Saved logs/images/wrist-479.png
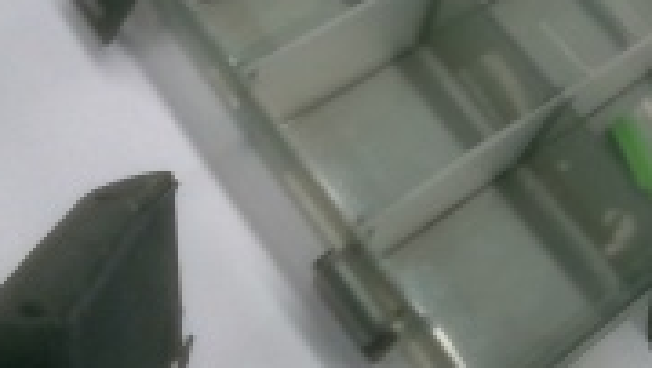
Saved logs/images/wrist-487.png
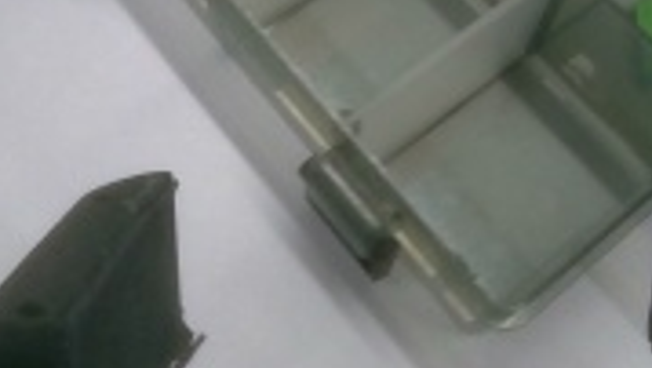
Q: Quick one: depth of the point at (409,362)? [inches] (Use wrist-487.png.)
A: 7.2 in
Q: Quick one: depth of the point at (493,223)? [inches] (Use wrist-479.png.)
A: 8.8 in
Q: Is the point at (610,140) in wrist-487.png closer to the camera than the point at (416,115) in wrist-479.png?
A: Yes
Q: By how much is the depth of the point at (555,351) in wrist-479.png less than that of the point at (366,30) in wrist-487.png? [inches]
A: 1.3 in
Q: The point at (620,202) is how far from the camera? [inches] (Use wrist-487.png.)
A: 7.6 in
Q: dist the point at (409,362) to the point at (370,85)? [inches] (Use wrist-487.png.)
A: 2.8 in
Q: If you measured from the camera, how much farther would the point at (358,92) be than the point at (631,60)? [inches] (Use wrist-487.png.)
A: 1.2 in
